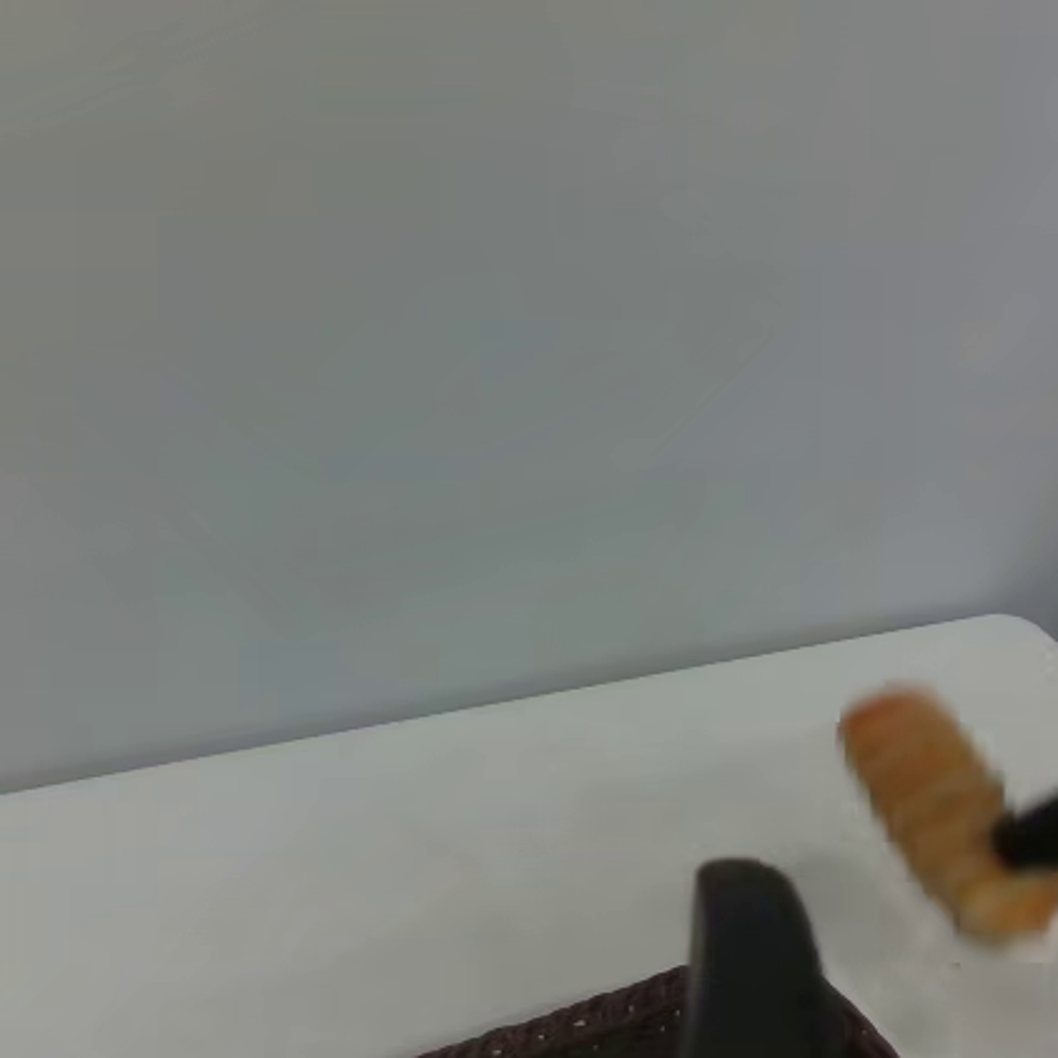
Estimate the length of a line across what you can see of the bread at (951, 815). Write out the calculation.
Real span ≈ 5.1 cm
Edges: (901, 850), (998, 783)
Span in pixels = √((998 − 901)² + (850 − 783)²) = 118 px
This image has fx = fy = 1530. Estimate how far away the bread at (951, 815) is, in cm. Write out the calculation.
Depth = focal length × real span / span in pixels = 1530 × 5.1 / 118 = 66.1 cm
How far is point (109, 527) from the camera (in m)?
0.77
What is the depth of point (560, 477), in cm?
87.9
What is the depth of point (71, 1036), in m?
0.72
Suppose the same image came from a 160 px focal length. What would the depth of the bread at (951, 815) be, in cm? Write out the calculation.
Depth = focal length × real span / span in pixels = 160 × 5.1 / 118 = 6.9 cm
